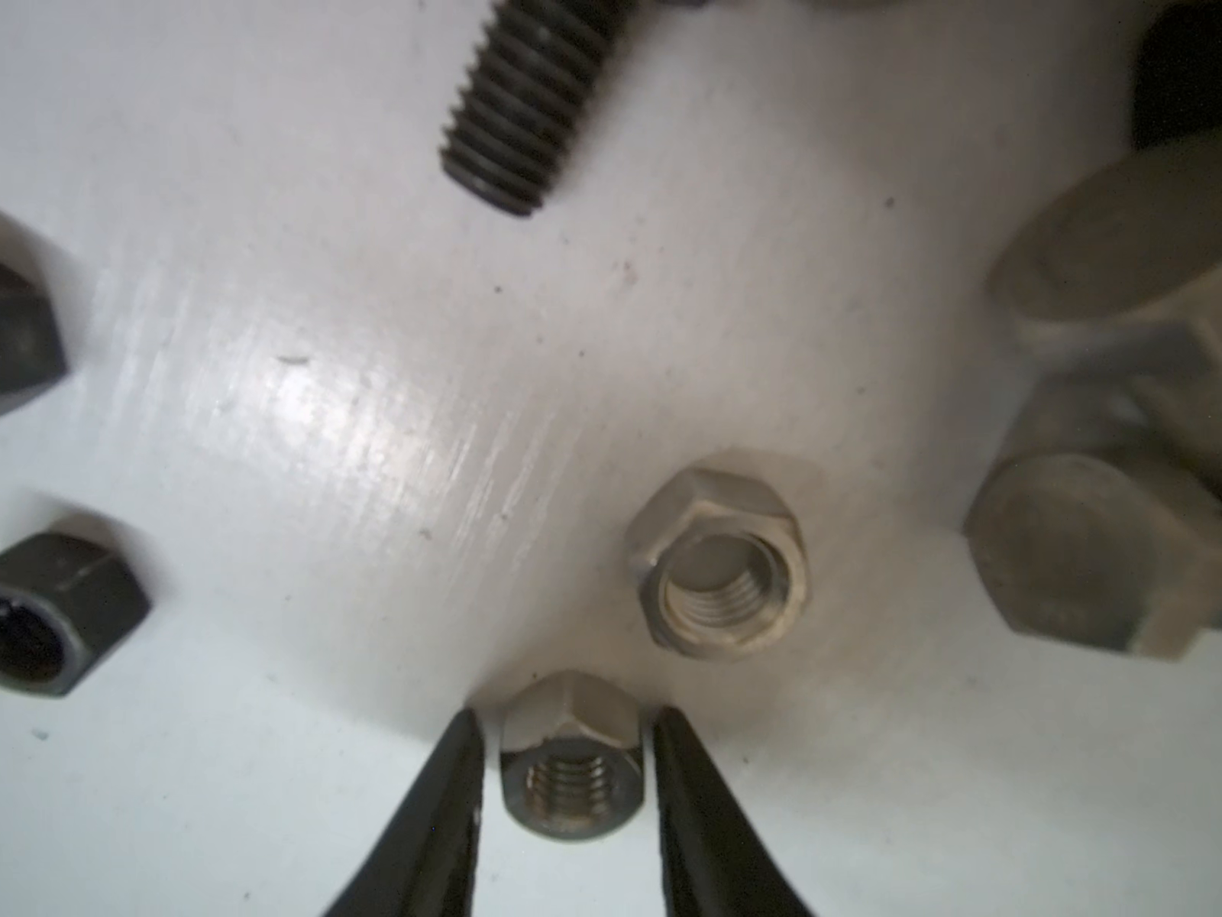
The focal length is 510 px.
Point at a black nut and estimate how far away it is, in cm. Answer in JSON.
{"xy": [39, 613], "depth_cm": 7.4}
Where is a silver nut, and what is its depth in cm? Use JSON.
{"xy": [573, 720], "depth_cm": 8.3}
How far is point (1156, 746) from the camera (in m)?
0.10
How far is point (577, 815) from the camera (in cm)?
8.9
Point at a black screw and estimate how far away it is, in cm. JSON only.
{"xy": [547, 40], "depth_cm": 5.2}
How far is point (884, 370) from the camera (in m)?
0.07
